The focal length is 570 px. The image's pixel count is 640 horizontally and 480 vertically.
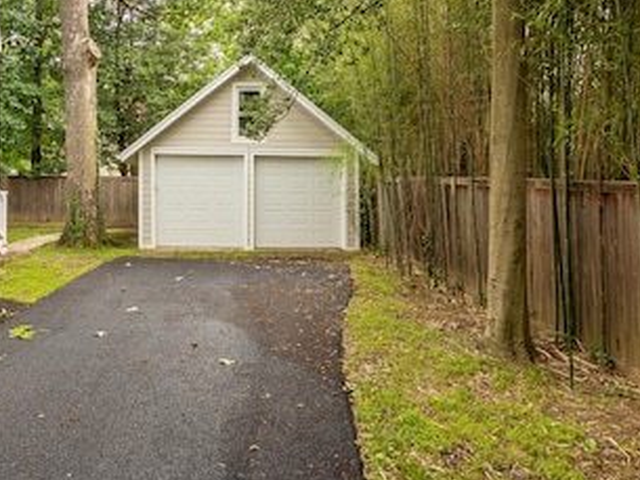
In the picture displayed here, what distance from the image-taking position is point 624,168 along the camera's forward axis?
155 inches

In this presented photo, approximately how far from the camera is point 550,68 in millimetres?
4087

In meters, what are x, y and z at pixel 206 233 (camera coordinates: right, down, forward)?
(-2.26, -0.16, 10.94)

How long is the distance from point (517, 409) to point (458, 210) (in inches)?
127

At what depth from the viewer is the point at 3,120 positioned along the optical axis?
13.7 metres

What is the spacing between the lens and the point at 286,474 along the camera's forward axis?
274cm

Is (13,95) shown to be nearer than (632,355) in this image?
No

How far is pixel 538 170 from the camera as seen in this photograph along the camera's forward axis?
4987mm

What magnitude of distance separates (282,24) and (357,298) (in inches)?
122

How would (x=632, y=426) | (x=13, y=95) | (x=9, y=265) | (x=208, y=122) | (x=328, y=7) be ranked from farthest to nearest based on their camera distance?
(x=13, y=95)
(x=208, y=122)
(x=9, y=265)
(x=328, y=7)
(x=632, y=426)

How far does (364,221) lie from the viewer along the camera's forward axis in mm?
11332

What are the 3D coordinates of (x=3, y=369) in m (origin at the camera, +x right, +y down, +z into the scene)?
(-2.22, 0.90, 3.84)

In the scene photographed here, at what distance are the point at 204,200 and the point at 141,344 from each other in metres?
6.52

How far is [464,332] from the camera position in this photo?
16.8ft

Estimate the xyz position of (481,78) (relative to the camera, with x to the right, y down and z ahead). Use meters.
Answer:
(1.48, -1.54, 5.38)

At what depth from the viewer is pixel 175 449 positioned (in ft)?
9.61

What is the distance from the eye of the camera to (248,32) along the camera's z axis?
5.62 m

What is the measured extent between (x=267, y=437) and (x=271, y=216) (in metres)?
8.12

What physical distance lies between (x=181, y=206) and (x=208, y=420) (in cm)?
801

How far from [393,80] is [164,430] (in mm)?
5277

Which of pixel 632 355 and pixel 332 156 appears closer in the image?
pixel 632 355

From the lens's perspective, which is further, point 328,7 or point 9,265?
point 9,265

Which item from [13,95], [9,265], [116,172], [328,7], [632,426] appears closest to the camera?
[632,426]
